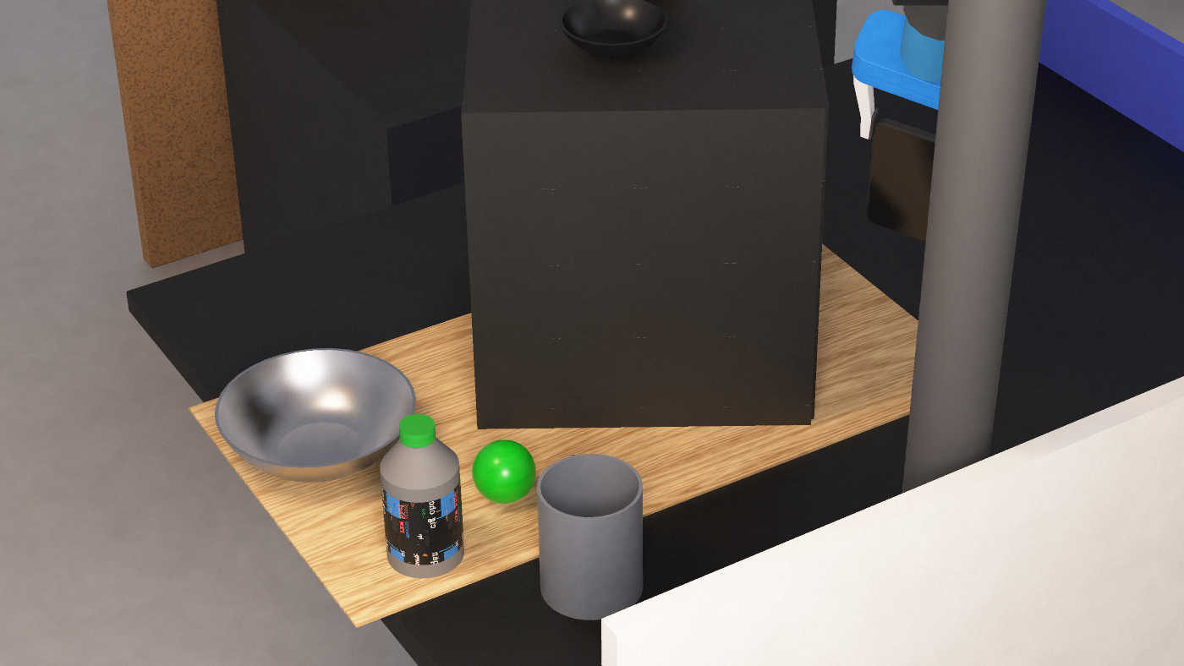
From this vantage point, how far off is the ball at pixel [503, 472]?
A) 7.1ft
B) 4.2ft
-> A)
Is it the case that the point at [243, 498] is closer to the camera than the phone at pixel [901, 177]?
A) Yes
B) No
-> B)
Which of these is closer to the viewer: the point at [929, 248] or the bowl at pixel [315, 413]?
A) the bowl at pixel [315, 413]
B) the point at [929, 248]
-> B)
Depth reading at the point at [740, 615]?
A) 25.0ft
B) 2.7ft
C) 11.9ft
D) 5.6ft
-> D)
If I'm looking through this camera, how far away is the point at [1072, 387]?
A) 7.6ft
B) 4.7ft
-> A)
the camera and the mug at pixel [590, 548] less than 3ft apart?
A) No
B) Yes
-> A)
